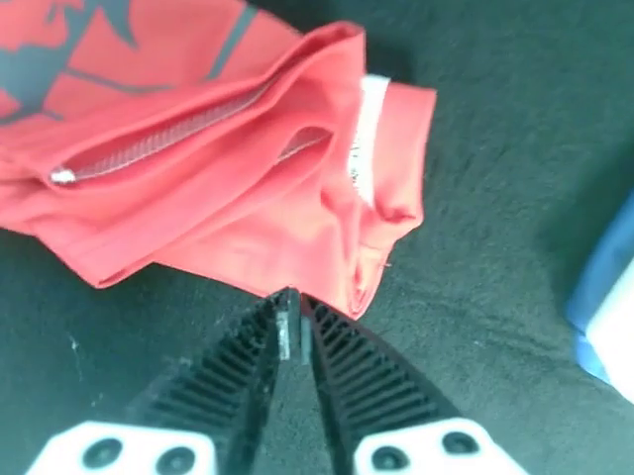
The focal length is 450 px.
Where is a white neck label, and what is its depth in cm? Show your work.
Pixel: (369, 130)
Endpoints: (358, 194), (375, 75)
Size in the image = √((375 − 358)² + (194 − 75)²) = 120 px
Real size ≈ 4.3 cm
Depth = focal length × real size / size in the image = 450 × 4.3 / 120 = 16.1 cm
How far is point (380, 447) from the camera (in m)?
0.076
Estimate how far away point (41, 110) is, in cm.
17.4
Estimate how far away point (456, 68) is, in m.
0.183
